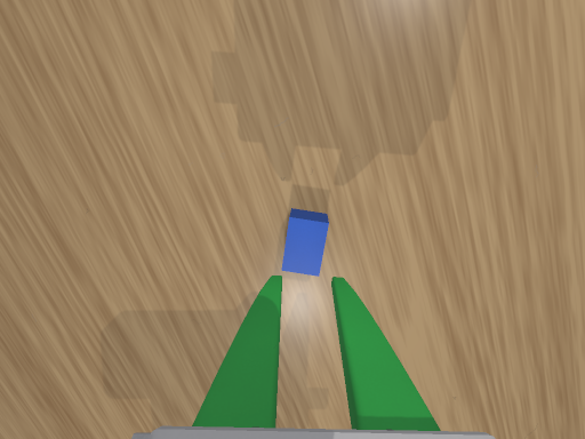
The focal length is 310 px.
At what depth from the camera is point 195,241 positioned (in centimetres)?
21.6

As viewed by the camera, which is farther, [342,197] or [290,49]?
[342,197]

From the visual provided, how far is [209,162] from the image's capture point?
0.200 metres

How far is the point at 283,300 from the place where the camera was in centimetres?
22.5

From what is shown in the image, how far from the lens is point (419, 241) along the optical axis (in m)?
0.207

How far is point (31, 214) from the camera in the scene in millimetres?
217

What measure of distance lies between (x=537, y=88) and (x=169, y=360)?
0.310 metres

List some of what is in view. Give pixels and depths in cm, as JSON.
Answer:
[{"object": "block", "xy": [305, 241], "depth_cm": 18.9}]

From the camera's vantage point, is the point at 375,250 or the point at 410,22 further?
the point at 375,250

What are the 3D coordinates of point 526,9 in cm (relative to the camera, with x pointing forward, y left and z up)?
(16.6, -12.5, 11.2)

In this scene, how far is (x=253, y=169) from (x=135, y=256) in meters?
0.107

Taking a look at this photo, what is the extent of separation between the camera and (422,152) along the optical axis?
0.625ft

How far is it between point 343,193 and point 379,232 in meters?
0.036

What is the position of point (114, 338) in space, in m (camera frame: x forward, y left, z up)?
(0.244, 0.139, -0.094)

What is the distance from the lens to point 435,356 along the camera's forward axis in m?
0.232

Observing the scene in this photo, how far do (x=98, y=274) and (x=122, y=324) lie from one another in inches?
1.69

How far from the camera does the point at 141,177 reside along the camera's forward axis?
205 mm
